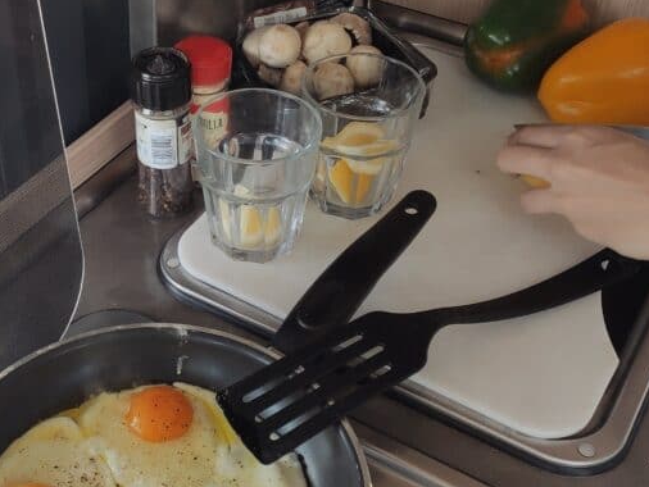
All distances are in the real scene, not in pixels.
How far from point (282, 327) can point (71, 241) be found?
0.19 m

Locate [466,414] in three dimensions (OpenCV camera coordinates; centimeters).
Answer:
(11, 13, 77)

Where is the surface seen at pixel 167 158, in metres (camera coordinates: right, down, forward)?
(-0.14, -0.08, 0.86)

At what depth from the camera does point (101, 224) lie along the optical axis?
91cm

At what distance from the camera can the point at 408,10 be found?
1.26 metres

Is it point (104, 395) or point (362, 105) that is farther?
point (362, 105)

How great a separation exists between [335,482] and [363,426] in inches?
3.7

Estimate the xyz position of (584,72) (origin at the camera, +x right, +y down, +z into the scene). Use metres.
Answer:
(0.26, -0.18, 1.03)

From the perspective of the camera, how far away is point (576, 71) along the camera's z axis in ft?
3.39

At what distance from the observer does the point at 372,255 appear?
832 millimetres

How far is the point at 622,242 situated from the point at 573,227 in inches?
2.6

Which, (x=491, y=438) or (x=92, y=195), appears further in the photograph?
(x=92, y=195)

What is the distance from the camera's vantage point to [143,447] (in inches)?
27.5

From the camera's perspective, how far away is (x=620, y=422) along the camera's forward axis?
78 centimetres

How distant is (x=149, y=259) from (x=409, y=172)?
29cm

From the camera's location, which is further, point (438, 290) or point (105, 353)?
point (438, 290)

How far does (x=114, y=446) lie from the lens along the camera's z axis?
696 mm

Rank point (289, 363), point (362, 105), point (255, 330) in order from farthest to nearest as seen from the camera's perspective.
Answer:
point (362, 105), point (255, 330), point (289, 363)

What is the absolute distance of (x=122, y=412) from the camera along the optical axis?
0.72 meters

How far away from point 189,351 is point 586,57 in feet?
1.81

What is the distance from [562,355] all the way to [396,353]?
6.4 inches

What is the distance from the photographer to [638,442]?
2.57 ft

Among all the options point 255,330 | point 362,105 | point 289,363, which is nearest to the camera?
point 289,363
